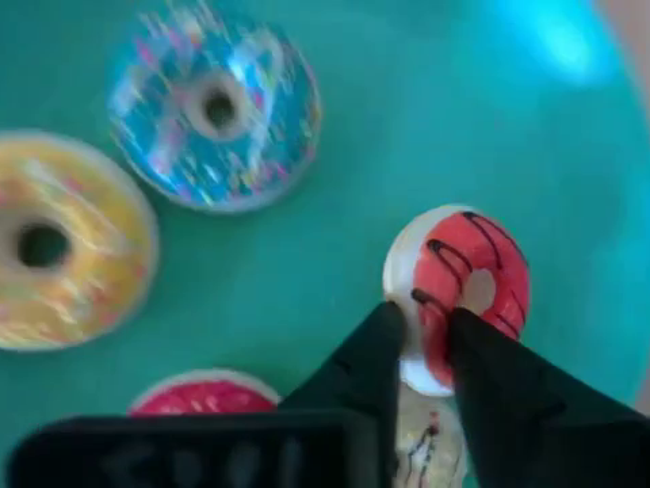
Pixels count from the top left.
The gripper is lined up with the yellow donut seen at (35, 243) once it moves 10.2 cm left and 1.8 cm up.
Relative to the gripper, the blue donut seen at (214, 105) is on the left.
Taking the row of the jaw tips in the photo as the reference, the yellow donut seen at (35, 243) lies above it.
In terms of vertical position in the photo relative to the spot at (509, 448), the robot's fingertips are further up.
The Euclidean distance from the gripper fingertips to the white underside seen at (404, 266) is 1.6 cm.
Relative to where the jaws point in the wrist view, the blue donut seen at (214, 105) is 5.1 cm up.
